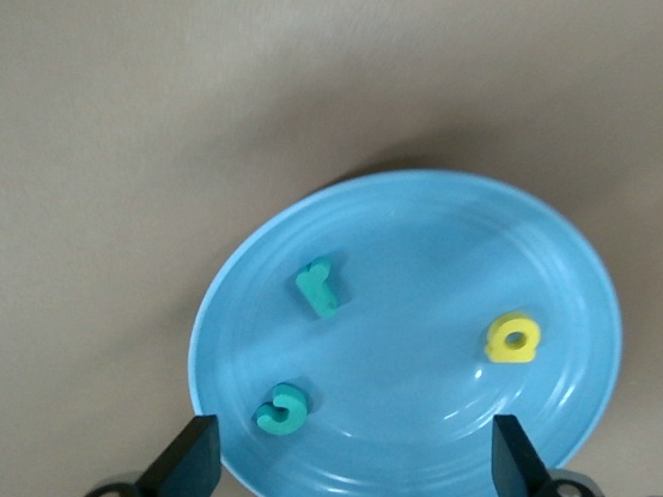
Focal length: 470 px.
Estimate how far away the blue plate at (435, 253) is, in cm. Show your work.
Actual size ≈ 19.2 cm
Edges: (190, 350), (619, 350)
Size in the image = 619 - 190 = 429 px
Depth = focal length × actual size / size in the image = 470 × 19.2 / 429 = 21.0 cm
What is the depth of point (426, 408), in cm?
24.5
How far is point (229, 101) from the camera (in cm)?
18.7
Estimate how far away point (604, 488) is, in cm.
28.4
